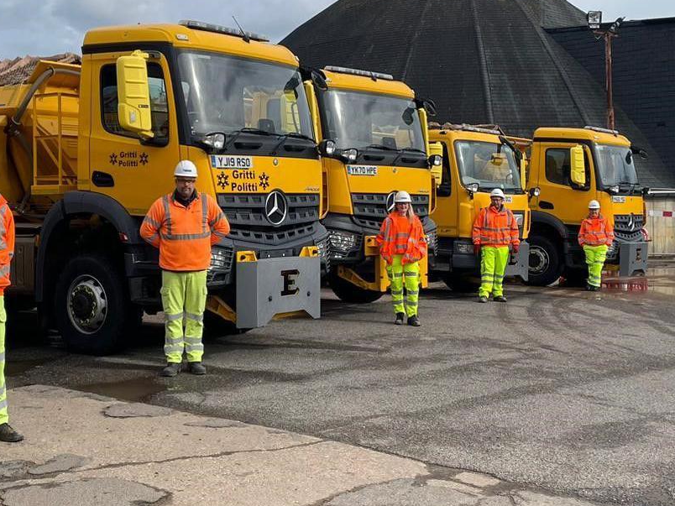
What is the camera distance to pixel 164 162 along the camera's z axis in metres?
8.64

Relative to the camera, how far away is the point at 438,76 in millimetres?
38181

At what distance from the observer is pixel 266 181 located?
923cm

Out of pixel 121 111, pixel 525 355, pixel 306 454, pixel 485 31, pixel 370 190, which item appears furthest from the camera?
pixel 485 31

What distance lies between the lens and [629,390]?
26.5ft

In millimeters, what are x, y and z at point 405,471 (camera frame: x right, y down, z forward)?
(367, 1192, 5514)

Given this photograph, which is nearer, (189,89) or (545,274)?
(189,89)

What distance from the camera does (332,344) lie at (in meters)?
10.2

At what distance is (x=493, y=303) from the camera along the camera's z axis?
1462 centimetres

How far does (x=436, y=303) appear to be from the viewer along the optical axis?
14.7m

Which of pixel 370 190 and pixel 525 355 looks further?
pixel 370 190

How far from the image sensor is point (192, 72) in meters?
8.75

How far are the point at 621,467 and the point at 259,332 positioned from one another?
5.85 m

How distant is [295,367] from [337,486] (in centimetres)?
364

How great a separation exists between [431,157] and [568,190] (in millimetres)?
3493

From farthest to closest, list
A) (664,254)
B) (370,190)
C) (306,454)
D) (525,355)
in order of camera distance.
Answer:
(664,254) → (370,190) → (525,355) → (306,454)

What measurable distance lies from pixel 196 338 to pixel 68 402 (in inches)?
57.2

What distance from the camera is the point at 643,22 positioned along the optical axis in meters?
33.1

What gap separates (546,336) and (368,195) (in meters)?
2.78

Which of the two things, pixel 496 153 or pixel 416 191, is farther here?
pixel 496 153

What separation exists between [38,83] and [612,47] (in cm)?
2881

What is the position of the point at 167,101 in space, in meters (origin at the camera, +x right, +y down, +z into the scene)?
(-1.49, -1.33, 8.64)

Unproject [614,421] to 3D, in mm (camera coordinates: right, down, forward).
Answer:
(1890, 1150, 6951)
